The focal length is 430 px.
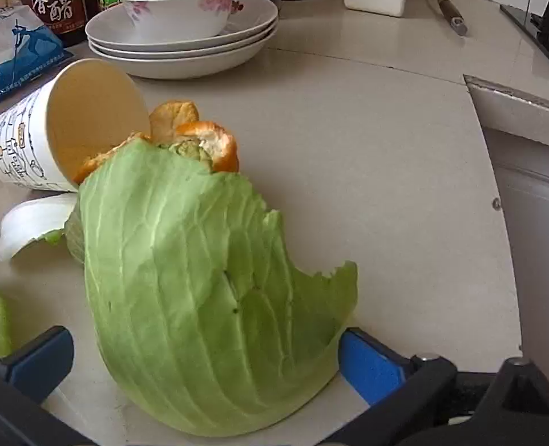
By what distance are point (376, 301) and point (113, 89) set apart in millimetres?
169

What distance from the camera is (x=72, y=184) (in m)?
0.181

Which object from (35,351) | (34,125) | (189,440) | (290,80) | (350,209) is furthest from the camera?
(290,80)

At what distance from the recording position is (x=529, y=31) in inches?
22.81

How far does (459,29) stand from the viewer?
510mm

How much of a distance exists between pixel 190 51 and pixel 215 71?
0.040 m

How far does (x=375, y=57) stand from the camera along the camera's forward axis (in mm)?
413

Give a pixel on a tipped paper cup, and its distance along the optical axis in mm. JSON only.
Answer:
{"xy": [59, 127], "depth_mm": 172}

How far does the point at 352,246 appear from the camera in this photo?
0.720 feet

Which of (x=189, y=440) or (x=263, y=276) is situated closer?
(x=263, y=276)

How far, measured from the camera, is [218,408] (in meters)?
0.126

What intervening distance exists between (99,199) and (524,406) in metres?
0.128

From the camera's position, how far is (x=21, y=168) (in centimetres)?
19.3

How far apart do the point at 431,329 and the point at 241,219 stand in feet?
0.391

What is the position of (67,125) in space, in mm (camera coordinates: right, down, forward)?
(-95, -46, 177)

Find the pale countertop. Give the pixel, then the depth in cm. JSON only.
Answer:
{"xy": [356, 144], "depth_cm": 28.9}

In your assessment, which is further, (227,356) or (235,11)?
(235,11)

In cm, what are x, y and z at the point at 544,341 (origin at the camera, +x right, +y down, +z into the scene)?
(55.2, 22.7, 70.6)

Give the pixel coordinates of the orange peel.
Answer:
(208, 141)

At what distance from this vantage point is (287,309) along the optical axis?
12.5 centimetres

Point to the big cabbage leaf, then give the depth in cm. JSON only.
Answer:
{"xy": [208, 292], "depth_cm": 11.0}
